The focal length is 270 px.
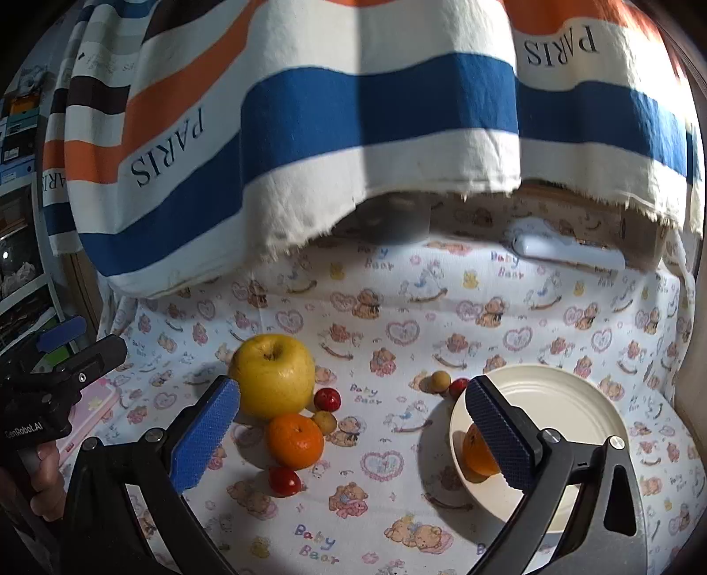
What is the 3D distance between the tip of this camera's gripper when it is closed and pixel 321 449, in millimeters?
111

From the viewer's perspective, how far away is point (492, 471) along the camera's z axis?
15.4 centimetres

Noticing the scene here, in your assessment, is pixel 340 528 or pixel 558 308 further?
pixel 558 308

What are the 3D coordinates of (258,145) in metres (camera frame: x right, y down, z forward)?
(-0.058, -0.092, 0.138)

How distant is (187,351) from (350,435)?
0.925 ft

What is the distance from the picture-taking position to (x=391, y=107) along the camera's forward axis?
0.172 m

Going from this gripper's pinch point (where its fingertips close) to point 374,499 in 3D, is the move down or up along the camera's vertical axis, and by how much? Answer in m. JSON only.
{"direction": "down", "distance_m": 0.118}

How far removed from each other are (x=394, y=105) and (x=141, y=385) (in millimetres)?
452

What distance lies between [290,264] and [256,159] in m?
0.149

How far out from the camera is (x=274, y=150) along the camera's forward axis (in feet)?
0.451

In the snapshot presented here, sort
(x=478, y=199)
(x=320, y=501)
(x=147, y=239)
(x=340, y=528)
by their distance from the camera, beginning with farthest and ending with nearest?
(x=478, y=199), (x=147, y=239), (x=320, y=501), (x=340, y=528)

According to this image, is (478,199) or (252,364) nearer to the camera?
(252,364)

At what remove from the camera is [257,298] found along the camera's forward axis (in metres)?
0.312

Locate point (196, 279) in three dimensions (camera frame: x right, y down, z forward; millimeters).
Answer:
(-157, -19, 239)

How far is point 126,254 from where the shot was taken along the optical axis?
9.97 inches

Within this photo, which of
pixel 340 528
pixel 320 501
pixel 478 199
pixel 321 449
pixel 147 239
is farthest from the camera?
pixel 478 199

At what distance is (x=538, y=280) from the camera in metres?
0.227

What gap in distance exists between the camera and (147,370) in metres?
0.326

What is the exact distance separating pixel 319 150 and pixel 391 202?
114 millimetres

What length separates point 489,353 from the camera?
0.899ft

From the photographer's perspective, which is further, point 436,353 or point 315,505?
point 436,353

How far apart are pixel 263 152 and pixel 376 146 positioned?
95 mm

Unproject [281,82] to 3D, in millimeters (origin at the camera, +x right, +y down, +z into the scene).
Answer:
(-43, -130, 120)

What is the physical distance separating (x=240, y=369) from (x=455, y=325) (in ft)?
0.708

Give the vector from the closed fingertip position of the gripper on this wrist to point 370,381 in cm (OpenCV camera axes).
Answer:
(1.8, 5.6, 16.6)

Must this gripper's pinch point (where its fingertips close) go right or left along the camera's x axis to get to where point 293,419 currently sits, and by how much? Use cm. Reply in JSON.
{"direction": "left", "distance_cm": 5.0}

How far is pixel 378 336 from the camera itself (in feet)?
0.975
